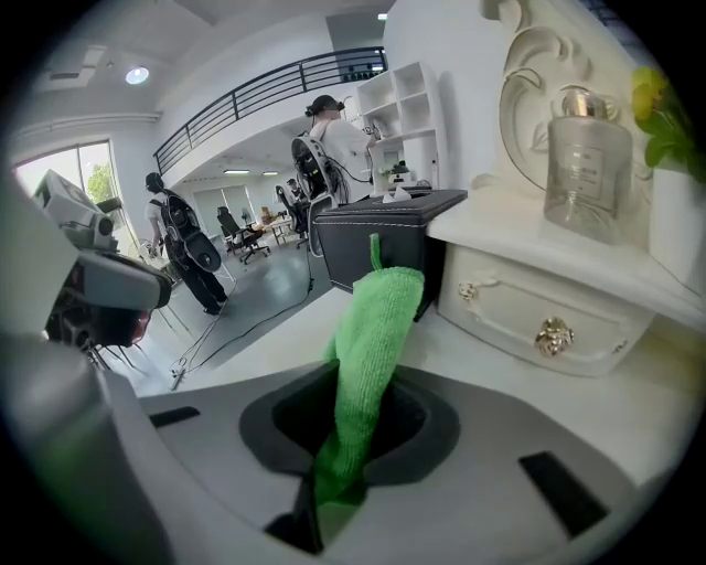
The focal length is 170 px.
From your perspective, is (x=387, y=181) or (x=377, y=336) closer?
(x=377, y=336)

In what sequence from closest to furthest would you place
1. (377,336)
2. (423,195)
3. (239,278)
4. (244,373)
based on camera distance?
1. (377,336)
2. (244,373)
3. (423,195)
4. (239,278)

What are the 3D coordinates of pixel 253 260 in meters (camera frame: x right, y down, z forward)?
(-1.910, -0.368, 2.921)

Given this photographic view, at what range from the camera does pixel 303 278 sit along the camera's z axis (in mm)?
1956

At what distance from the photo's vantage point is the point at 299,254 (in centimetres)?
272.3

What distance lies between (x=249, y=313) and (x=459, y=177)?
92.49 inches

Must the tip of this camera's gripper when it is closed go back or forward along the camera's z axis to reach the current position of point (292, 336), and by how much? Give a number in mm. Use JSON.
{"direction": "forward", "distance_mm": 53}

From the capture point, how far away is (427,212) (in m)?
0.102

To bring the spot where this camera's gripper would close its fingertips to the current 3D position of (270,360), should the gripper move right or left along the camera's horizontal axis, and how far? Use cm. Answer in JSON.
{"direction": "left", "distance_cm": 6.8}

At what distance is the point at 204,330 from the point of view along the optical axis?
4.496 ft

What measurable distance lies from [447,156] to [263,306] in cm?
224.8

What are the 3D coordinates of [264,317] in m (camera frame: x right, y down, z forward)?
(-0.828, 0.350, 1.439)

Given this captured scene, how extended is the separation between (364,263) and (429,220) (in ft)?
0.233

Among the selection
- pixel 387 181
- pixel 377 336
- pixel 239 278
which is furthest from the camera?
pixel 239 278

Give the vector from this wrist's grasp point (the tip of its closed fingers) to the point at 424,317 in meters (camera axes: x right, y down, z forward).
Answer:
(0.075, -0.018, 0.042)

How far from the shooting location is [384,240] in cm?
12.6

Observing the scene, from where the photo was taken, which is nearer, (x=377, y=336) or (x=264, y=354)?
(x=377, y=336)

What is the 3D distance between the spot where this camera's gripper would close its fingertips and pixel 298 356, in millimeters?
53

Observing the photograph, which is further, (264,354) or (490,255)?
(264,354)

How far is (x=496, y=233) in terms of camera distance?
2.85 inches

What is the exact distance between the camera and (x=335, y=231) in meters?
0.162

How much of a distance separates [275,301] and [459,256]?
178.0 centimetres

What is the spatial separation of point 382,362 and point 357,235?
0.349 ft

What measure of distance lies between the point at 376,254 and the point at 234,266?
11.792 ft

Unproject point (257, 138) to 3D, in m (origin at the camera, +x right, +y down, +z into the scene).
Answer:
(-1.944, -2.909, 2.517)

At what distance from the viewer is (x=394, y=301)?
81mm

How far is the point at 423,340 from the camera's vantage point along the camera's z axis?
12.8 cm
